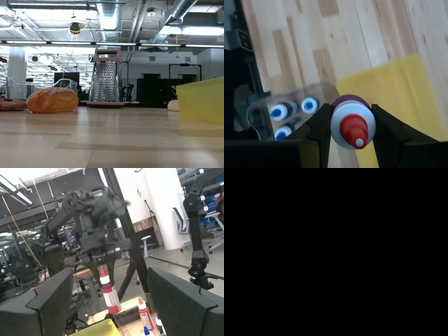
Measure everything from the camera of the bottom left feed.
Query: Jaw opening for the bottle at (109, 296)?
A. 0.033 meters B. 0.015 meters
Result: A. 0.033 meters
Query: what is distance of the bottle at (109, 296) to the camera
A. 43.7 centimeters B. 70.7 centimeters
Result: A. 43.7 centimeters
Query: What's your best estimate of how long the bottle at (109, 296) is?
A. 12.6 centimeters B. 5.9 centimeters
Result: A. 12.6 centimeters
